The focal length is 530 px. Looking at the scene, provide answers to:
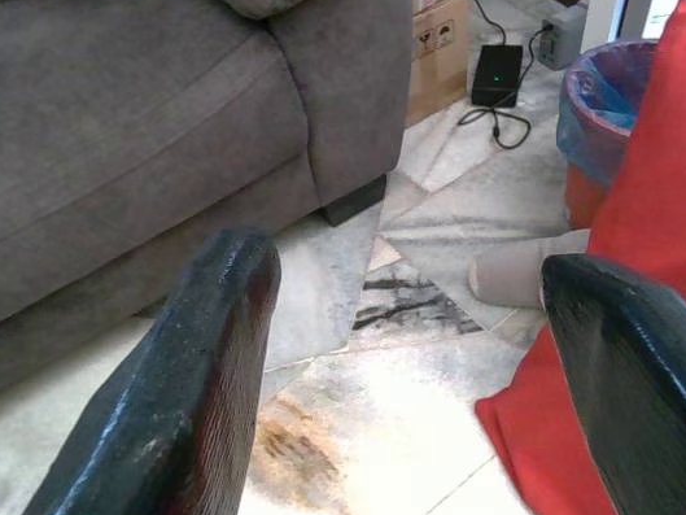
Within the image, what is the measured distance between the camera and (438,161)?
1052 mm

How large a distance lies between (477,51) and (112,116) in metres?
0.949

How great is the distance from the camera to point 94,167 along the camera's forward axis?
61.8cm

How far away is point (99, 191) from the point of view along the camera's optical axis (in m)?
0.632

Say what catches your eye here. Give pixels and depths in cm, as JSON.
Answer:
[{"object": "pillow", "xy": [682, 187], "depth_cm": 39.8}]

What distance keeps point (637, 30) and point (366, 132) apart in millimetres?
628

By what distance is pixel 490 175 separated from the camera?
3.308 ft

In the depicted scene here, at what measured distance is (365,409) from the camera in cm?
75.9

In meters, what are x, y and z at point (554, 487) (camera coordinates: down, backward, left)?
(0.270, -0.616, -0.248)

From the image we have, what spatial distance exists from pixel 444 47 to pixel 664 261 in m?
0.756

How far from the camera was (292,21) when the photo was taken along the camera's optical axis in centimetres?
65.8

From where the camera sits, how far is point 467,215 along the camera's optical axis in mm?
953

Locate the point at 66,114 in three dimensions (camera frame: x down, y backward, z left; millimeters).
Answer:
(-161, -605, 311)

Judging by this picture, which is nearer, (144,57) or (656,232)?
(656,232)

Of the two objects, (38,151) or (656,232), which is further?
(38,151)

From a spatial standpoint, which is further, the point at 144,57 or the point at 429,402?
the point at 429,402

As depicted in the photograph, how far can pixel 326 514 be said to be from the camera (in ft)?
2.237

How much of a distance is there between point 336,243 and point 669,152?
2.026ft
